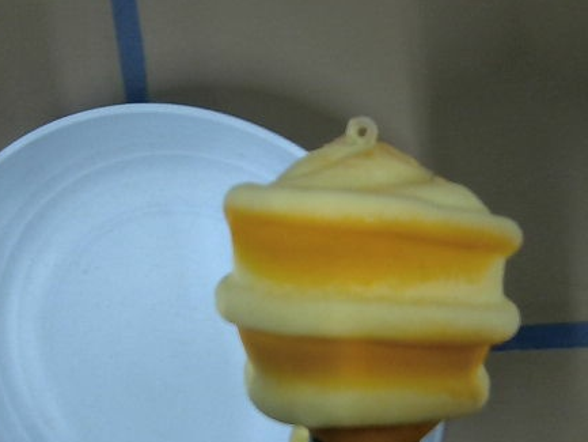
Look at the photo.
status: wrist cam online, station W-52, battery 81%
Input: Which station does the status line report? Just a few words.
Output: Station W-52
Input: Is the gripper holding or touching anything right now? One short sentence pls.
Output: I can't tell, since no gripper fingers are visible in the frame.
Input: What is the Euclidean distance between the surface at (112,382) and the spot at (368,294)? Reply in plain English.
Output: The direct distance between the surface at (112,382) and the spot at (368,294) works out to 6.7 in.
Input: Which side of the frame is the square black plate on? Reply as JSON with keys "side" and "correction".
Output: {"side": "left", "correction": "the plate is round and white, not square and black"}
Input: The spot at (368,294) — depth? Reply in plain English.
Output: The camera sees the spot at (368,294) at a depth of 5.0 in.
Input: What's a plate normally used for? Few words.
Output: Serving or holding food
